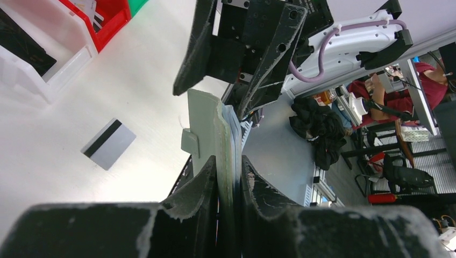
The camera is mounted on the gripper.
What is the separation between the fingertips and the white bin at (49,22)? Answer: Looks like 40.7 centimetres.
